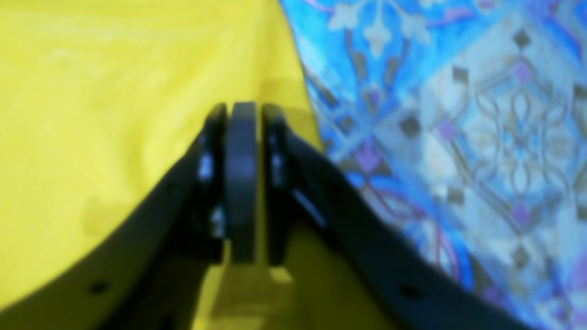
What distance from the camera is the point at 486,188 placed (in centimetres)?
16.2

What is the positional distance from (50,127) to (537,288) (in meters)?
0.198

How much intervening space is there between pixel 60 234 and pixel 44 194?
0.053 ft

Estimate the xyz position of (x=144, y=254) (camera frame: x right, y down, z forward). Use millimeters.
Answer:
(-26, 16, 63)

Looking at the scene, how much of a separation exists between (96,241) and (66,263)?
12 millimetres

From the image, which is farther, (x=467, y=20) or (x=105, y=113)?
(x=467, y=20)

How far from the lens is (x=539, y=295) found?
0.517ft

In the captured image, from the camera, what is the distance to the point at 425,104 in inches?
6.50

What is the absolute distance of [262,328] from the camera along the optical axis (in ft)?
0.452

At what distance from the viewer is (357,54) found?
6.48 inches

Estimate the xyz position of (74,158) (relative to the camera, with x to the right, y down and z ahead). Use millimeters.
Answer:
(-83, -2, 136)

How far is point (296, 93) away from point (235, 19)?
42mm

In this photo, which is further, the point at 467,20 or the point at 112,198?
the point at 467,20

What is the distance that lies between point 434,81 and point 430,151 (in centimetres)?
3.1

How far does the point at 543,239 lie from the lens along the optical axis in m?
0.162

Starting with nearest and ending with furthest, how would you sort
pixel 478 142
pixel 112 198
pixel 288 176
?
1. pixel 288 176
2. pixel 112 198
3. pixel 478 142

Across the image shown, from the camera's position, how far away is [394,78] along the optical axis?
0.542 ft

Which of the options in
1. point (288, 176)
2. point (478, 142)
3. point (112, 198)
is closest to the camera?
point (288, 176)

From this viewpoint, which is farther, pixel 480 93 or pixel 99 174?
pixel 480 93

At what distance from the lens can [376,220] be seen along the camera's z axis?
0.076 metres

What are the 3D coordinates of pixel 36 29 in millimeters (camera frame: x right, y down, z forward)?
(-105, -55, 141)

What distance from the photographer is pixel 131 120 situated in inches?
5.60

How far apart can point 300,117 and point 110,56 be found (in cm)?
8.1
